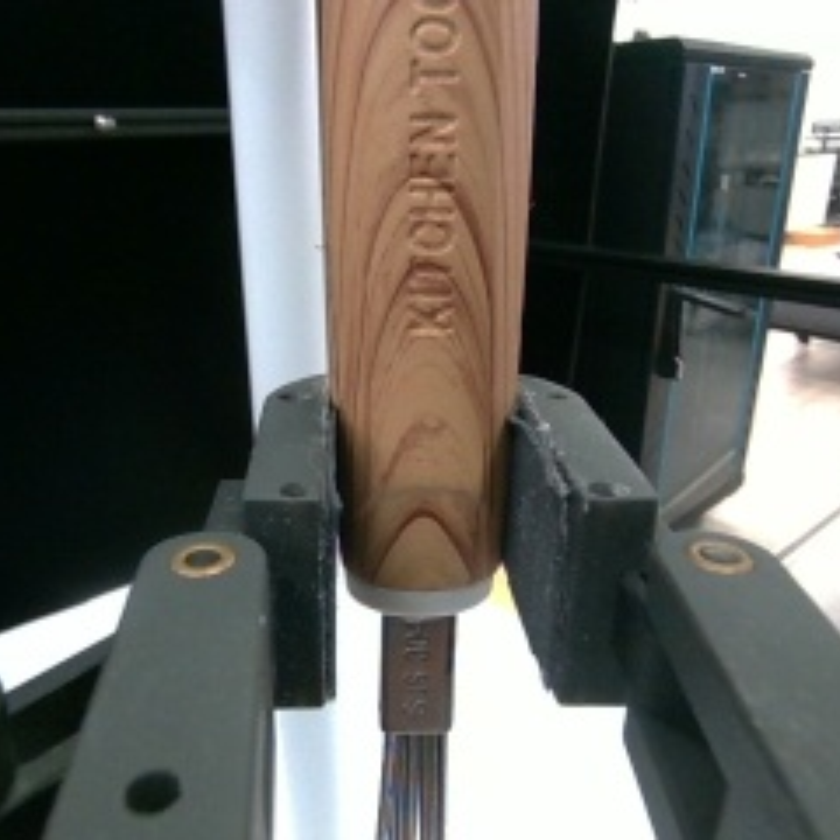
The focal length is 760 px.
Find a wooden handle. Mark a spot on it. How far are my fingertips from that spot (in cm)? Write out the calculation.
Where the fingertips would meet: pixel (432, 478), depth: about 11.2 cm
Wooden handle: pixel (428, 61), depth: about 8.3 cm
Ahead = object depth - fingertip depth = 8.3 - 11.2 = -2.9 cm
Right of the fingertips: about -0.3 cm
Down from the fingertips: about -4.8 cm
Total distance = sqrt(ahead^2 + right^2 + down^2) = sqrt((-2.9)^2 + (-0.3)^2 + (-4.8)^2) = 5.6 cm
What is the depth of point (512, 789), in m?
0.437
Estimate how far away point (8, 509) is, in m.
1.184
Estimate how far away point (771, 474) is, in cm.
231.0
